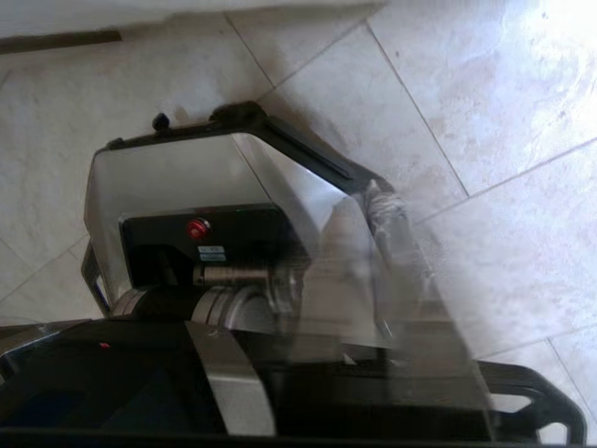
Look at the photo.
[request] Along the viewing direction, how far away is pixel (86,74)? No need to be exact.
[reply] 0.80m
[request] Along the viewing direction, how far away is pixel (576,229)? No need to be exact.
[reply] 0.61m
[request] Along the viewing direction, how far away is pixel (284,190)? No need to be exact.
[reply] 0.47m
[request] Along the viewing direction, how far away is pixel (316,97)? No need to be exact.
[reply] 0.67m
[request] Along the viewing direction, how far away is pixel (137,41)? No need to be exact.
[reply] 0.73m
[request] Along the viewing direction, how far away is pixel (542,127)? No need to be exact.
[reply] 0.56m
